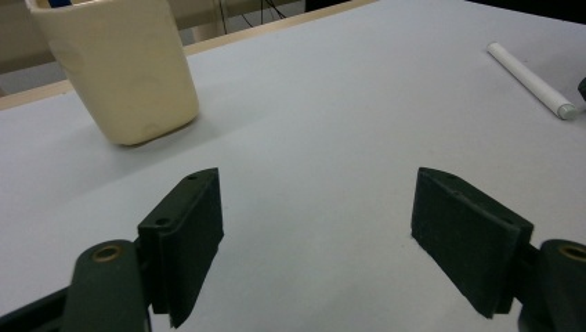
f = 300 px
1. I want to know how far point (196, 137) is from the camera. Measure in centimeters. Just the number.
26.2
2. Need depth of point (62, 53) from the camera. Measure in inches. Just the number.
7.7
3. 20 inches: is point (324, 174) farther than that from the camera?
no
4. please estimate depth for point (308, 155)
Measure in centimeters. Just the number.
23.7
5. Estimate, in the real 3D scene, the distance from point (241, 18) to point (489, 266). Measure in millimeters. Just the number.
2110
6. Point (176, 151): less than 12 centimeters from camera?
no
